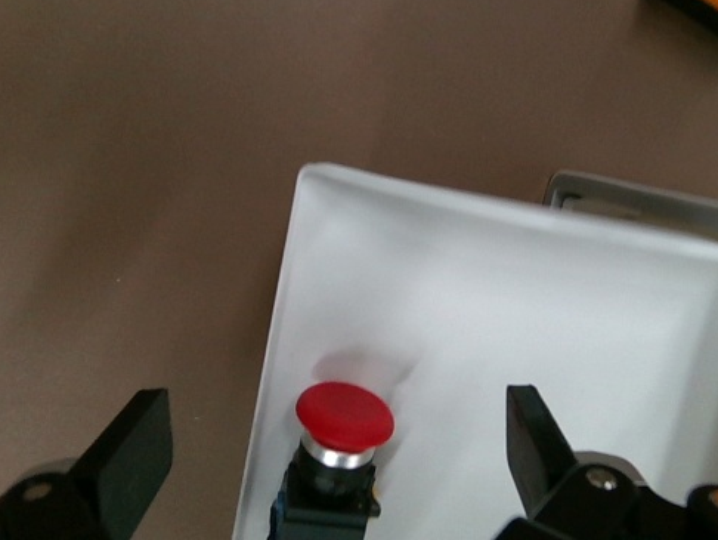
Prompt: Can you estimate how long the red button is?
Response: Approx. 0.037 m.

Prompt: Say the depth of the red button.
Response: Approx. 0.210 m.

